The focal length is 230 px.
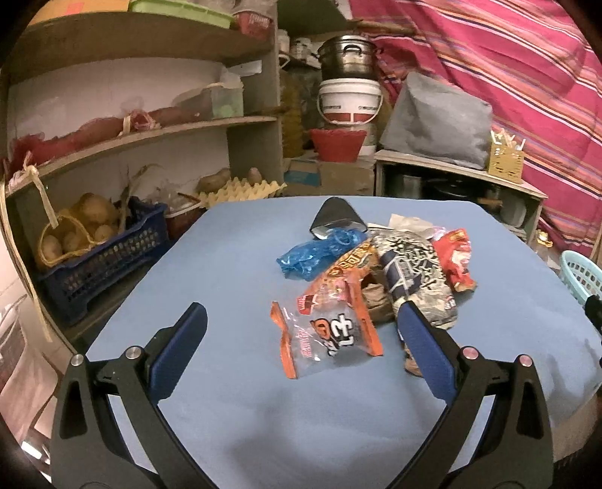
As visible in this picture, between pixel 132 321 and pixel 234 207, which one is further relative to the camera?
pixel 234 207

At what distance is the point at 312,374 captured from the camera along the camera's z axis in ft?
0.585

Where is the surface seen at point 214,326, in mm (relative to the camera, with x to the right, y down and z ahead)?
(-94, 94, 228)

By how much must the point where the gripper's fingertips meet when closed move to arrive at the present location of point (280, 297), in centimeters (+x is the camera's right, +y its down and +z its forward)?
(-2.4, 3.3, 13.8)

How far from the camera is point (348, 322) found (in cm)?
16.6

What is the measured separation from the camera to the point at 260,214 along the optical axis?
48.4 centimetres

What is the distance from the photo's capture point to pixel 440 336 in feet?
0.240

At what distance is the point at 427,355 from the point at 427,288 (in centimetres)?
15.0

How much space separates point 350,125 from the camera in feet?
3.065

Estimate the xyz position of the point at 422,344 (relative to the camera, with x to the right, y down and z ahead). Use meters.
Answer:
(0.050, 0.043, 0.079)

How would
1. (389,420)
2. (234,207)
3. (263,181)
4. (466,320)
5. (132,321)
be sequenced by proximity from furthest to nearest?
(263,181) > (234,207) > (132,321) > (466,320) > (389,420)

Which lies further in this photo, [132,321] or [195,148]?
[195,148]

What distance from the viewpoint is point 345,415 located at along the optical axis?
0.459ft

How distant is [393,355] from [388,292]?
6.3 centimetres

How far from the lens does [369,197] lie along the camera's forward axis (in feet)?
1.754

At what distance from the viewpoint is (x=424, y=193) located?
893 millimetres

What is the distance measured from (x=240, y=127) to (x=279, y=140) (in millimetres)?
192

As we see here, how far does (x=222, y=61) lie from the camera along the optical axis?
0.702 m

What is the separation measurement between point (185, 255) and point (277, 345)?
0.795 ft

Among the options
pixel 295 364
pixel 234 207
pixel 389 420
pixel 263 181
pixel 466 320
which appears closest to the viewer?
pixel 389 420

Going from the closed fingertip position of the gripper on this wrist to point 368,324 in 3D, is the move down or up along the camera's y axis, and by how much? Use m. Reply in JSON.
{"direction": "down", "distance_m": 0.042}

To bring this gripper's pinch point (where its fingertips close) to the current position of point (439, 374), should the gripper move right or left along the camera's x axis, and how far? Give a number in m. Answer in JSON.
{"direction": "right", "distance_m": 0.050}

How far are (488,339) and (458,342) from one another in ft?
0.136

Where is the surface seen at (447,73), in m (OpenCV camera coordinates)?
(0.743, -0.842, 0.767)

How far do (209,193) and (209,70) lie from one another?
50.4cm

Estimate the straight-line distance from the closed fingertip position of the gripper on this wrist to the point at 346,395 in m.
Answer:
0.103

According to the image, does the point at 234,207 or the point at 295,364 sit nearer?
the point at 295,364
